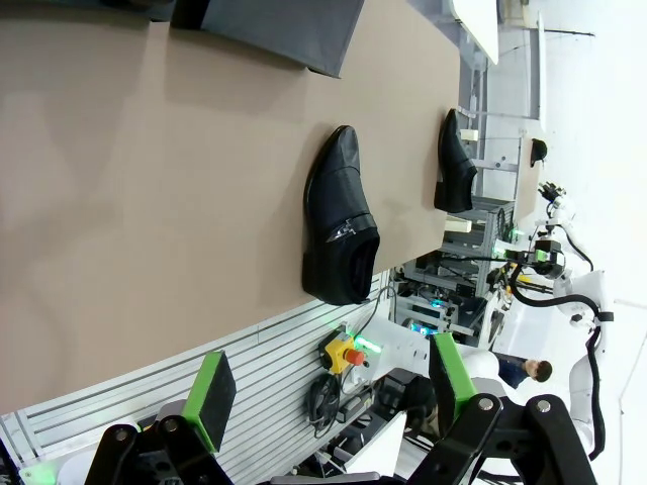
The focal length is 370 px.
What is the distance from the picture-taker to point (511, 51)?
338.3 centimetres

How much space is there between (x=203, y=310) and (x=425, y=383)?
2.59m

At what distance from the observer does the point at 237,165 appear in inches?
16.83

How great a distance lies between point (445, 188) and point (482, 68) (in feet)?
11.93

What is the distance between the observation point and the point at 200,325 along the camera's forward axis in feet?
1.43

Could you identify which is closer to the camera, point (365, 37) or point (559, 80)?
point (365, 37)

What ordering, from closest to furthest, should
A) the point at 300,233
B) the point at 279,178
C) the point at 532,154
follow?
the point at 279,178 < the point at 300,233 < the point at 532,154

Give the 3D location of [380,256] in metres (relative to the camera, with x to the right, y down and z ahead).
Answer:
(0.117, 0.015, 0.765)

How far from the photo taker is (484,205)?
263.4 cm

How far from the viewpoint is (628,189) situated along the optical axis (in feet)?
9.35

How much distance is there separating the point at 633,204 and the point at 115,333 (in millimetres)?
4252

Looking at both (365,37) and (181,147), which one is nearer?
(181,147)

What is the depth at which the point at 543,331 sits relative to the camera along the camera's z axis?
10.596 ft

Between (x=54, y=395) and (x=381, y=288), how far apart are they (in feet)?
3.08

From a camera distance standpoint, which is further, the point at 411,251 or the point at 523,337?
the point at 523,337

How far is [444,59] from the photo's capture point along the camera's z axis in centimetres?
83.5

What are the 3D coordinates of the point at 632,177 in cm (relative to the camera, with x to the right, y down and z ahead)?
(317.7, -73.8, 280.0)

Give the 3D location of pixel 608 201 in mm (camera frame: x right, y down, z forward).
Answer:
(2956, -493, 3021)

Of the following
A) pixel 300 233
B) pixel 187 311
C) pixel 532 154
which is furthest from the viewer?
pixel 532 154

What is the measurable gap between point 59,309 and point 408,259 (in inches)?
29.90

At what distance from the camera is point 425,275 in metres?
2.92

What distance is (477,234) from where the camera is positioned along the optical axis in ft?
9.00

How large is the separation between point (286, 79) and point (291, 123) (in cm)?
6.2
